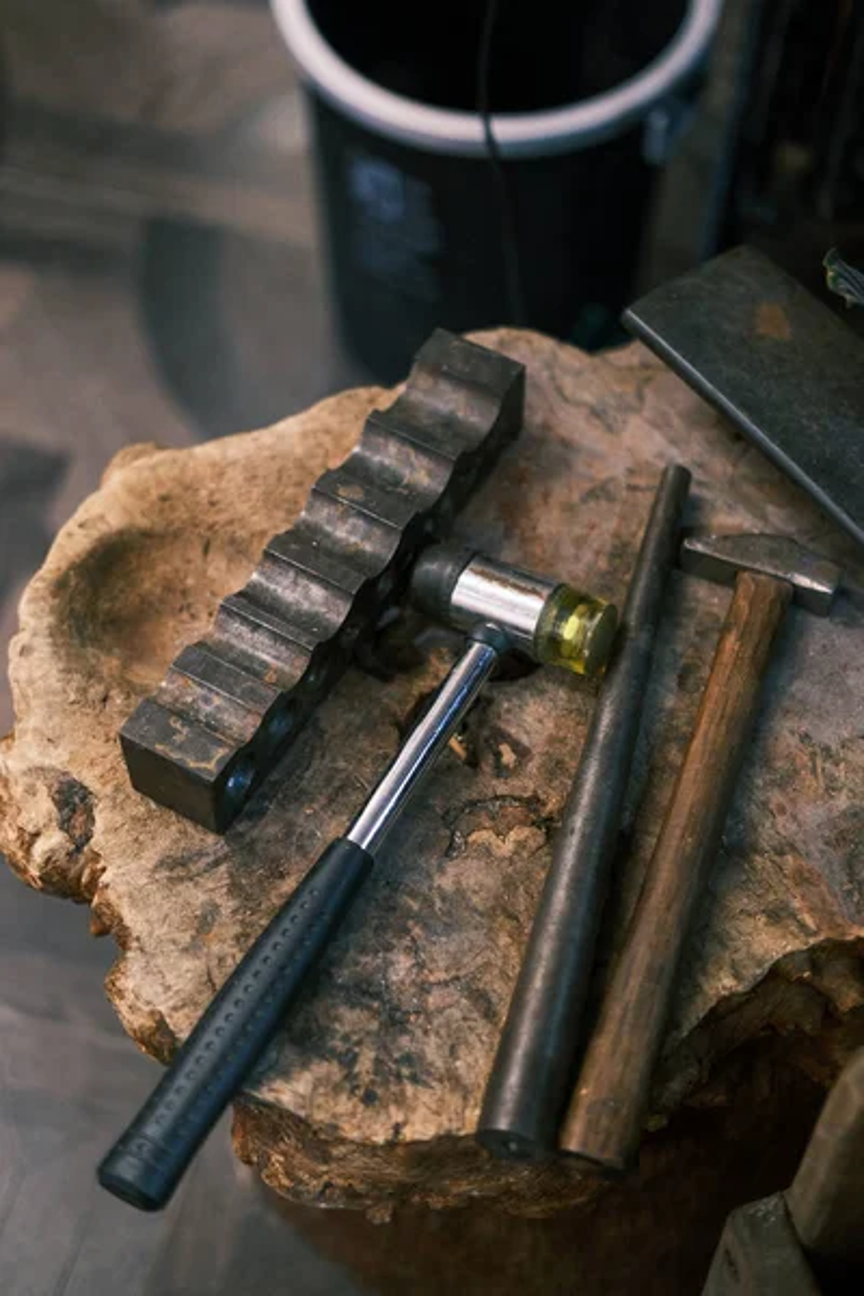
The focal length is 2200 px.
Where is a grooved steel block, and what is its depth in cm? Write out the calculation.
Position in the image: (320, 586)
Edges: (160, 802), (497, 353)
Size in the image = sqrt((497 - 160)^2 + (802 - 353)^2) = 561 px
Actual size: about 22.1 cm
Distance = focal length * actual size / size in the image = 2200 * 22.1 / 561 = 86.7 cm
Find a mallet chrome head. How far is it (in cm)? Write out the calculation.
Position in the image: (517, 608)
Edges: (415, 569), (610, 644)
Size in the image = sqrt((610 - 415)^2 + (644 - 569)^2) = 209 px
Actual size: about 8.2 cm
Distance = focal length * actual size / size in the image = 2200 * 8.2 / 209 = 86.3 cm
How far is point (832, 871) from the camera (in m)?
0.843
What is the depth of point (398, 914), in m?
0.830
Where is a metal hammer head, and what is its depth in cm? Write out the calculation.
Position in the image: (765, 562)
Edges: (681, 547), (839, 582)
Size in the image = sqrt((839 - 681)^2 + (582 - 547)^2) = 162 px
Actual size: about 6.6 cm
Distance = focal length * actual size / size in the image = 2200 * 6.6 / 162 = 89.6 cm
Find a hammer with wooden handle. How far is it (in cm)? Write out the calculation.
Position in the image: (685, 839)
Edges: (586, 1167), (776, 536)
Size in the image = sqrt((776 - 586)^2 + (1167 - 536)^2) = 659 px
Actual size: about 24.6 cm
Distance = focal length * actual size / size in the image = 2200 * 24.6 / 659 = 82.1 cm
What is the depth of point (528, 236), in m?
1.181
